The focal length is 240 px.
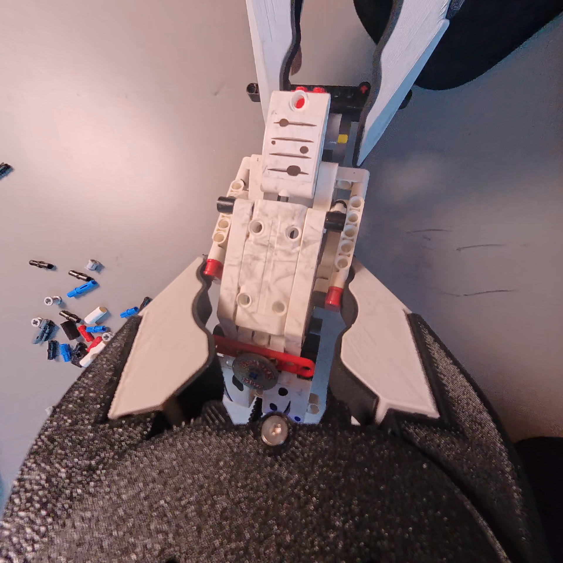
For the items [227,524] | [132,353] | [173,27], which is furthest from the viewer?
[173,27]

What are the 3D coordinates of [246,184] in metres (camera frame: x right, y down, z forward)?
(-0.019, -0.053, 0.129)

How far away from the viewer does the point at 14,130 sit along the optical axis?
194mm

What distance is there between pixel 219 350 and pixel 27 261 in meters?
0.212

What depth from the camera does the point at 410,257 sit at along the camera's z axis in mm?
190

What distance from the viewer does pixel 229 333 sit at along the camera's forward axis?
111mm

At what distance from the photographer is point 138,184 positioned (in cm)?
19.4

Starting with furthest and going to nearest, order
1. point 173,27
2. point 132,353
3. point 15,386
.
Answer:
point 15,386 → point 173,27 → point 132,353

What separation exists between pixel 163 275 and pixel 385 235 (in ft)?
0.607

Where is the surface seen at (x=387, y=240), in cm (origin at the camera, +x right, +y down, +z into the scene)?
(8.5, -3.3, 19.0)

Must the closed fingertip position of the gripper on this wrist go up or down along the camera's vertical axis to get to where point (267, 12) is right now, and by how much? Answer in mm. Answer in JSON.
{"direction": "up", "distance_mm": 104}

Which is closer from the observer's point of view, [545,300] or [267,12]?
[267,12]

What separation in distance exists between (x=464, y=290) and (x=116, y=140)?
1.006 ft

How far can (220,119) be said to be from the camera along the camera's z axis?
18.9 cm

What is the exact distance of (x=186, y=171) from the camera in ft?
0.631

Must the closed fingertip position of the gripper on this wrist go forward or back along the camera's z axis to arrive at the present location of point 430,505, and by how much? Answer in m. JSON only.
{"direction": "back", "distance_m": 0.111}

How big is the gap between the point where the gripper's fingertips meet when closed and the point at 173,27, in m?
0.206

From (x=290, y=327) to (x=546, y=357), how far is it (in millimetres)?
231

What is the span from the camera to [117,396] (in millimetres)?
63

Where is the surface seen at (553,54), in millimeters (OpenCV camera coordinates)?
(202, -168, 176)

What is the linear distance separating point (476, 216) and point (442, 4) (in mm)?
142

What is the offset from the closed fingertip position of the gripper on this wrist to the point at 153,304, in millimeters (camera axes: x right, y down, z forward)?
(-51, 24, -58)

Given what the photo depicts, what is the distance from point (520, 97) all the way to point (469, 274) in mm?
138

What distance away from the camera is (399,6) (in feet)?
0.311

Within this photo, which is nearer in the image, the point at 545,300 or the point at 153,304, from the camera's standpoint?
the point at 153,304

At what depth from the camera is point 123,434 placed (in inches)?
2.16

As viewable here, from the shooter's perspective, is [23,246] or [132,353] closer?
[132,353]
